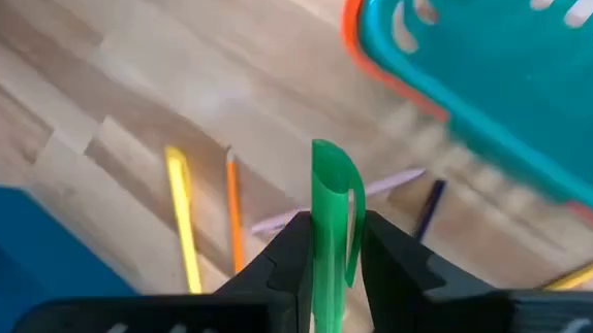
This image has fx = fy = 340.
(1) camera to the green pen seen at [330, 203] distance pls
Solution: It's 0.103 metres away.
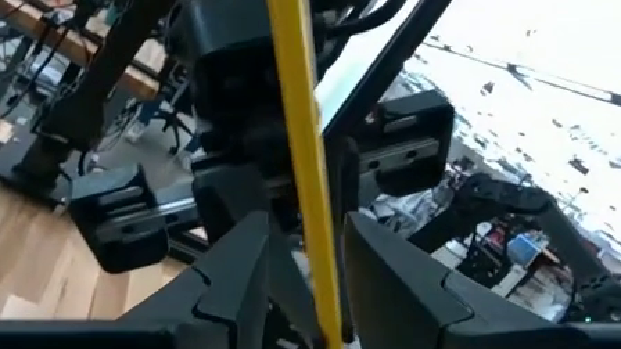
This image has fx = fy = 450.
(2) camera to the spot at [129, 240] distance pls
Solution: It's 0.223 metres away.
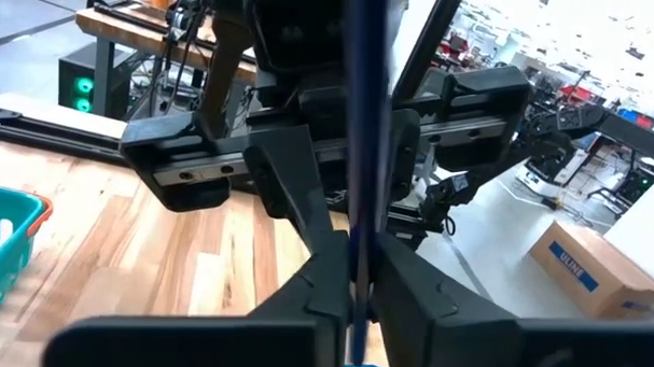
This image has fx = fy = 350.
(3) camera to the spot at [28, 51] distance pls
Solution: It's 2.859 metres away.
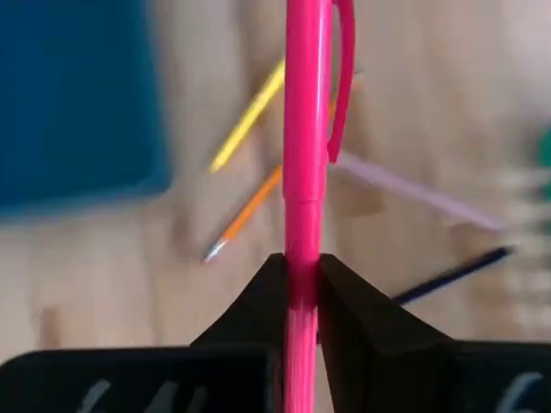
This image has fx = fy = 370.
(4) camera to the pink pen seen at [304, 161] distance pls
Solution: It's 0.094 metres away.
